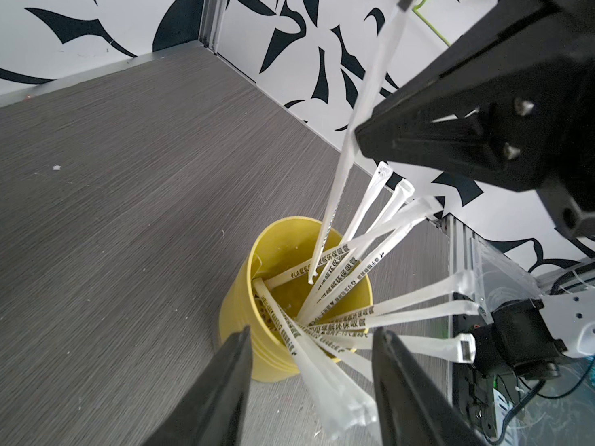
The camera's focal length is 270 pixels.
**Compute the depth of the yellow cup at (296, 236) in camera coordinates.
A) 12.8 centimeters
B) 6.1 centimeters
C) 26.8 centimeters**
C

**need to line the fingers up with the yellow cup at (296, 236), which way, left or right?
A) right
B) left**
B

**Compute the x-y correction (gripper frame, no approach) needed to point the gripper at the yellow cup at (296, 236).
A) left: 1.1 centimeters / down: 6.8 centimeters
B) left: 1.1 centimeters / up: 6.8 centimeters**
A

